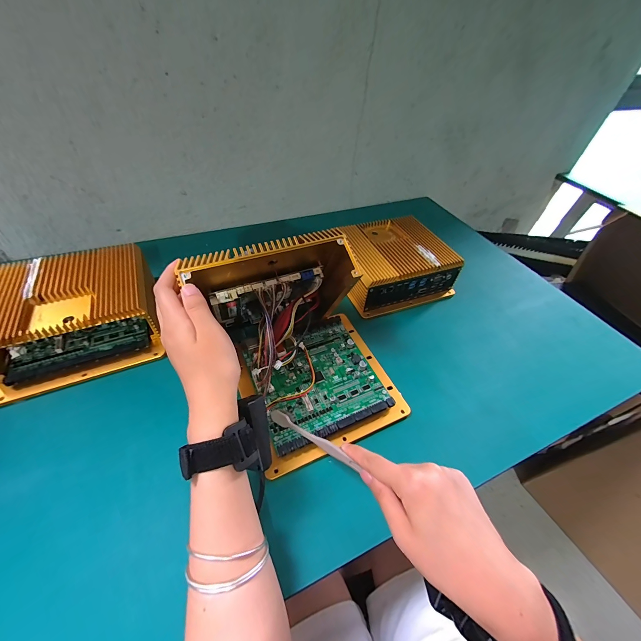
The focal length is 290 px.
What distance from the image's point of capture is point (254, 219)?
63.4cm

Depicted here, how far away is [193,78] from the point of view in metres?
0.44

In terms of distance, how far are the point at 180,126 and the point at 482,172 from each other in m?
0.77

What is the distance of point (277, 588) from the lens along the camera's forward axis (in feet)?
0.74

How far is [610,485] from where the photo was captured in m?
0.73

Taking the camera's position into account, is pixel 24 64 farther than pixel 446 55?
No

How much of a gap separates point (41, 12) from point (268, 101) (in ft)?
0.95

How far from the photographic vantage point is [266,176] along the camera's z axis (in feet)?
1.92

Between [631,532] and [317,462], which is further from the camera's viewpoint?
[631,532]

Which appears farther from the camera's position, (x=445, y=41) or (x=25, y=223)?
(x=445, y=41)

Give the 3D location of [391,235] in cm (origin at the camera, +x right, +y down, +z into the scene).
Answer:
(12.9, -15.5, 52.5)

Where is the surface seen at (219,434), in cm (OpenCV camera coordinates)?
(-7.9, 8.9, 22.3)

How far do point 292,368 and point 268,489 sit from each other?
139 mm

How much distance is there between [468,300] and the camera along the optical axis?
0.50 m

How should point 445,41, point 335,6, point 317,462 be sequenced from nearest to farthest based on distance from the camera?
point 317,462, point 335,6, point 445,41

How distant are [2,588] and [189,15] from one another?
0.67 m

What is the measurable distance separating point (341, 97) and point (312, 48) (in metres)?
0.09

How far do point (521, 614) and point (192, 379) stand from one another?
0.28 meters

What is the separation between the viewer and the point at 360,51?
1.661ft

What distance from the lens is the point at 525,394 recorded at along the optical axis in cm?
40.0

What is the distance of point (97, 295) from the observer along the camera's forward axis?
0.37m

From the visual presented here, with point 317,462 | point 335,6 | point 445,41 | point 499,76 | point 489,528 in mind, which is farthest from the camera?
point 499,76

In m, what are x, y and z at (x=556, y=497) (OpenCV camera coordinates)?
(0.707, 0.532, 0.858)
